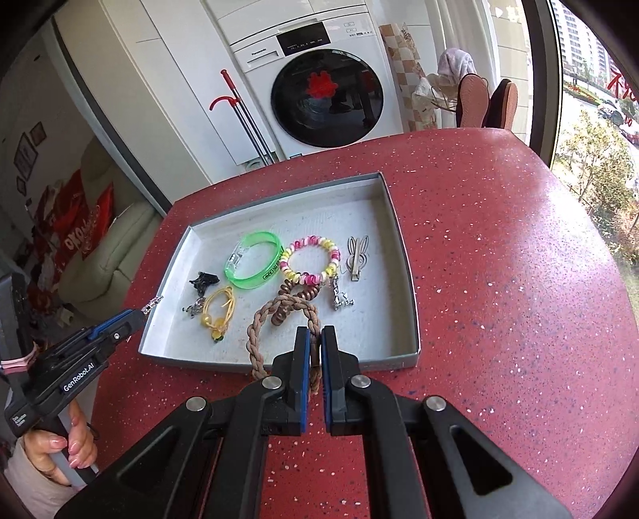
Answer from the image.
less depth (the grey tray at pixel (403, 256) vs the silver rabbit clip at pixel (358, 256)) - The grey tray
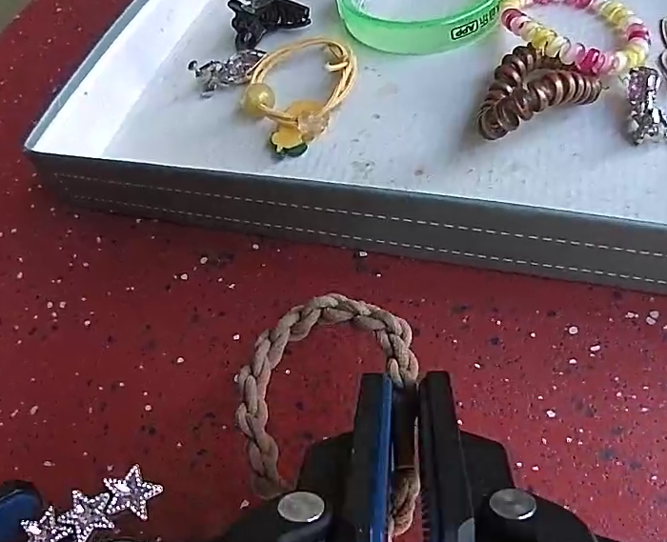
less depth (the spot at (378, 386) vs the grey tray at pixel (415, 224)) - The spot at (378, 386)
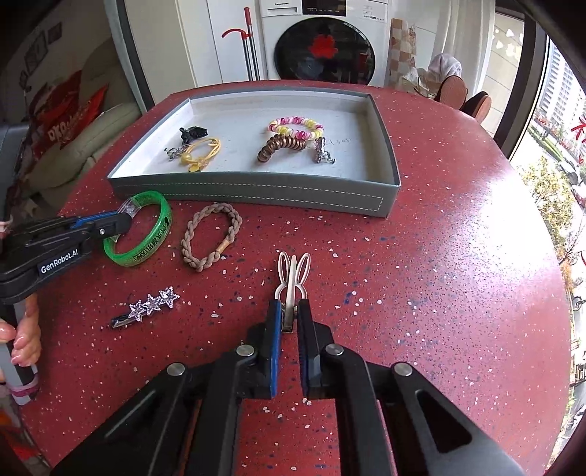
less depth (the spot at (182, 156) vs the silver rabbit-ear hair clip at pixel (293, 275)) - The silver rabbit-ear hair clip at pixel (293, 275)
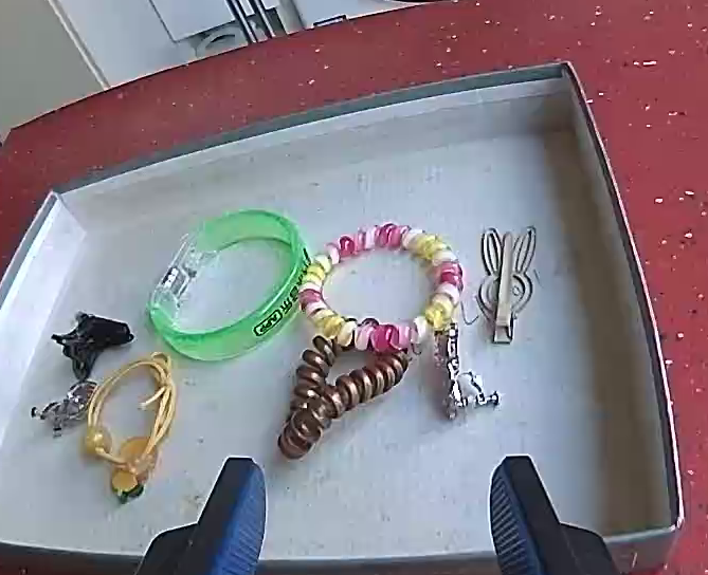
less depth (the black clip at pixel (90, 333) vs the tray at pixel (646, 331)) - The tray
